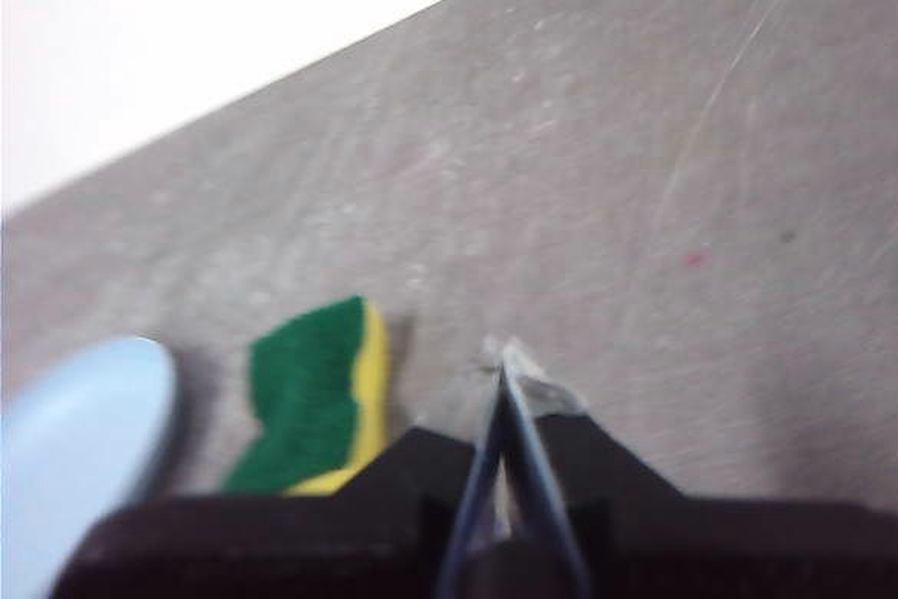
How big is the sideways gap from the hand to the sponge, and which way? I need it in millimetres. Digits only. Use signs: + is left.
80
How far should the fingers shift up or down, in the wrist frame, to be in line with the sponge? I need it in millimetres. Digits only. Count down as positive.
95
